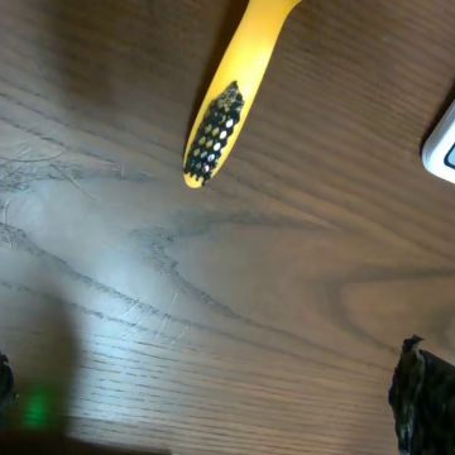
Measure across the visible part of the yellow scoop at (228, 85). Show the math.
Real size: about 1.9 cm
Edges: (214, 79), (254, 98)
Size in the image = sqrt((254 - 214)^2 + (98 - 79)^2) = 44 px
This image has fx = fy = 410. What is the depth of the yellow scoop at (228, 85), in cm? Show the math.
Depth = focal length * real size / size in the image = 410 * 1.9 / 44 = 17.7 cm
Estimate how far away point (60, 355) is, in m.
0.232
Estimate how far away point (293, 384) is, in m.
0.276
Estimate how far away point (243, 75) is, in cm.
17.0
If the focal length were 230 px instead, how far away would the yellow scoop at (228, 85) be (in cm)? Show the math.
Depth = focal length * real size / size in the image = 230 * 1.9 / 44 = 9.9 cm
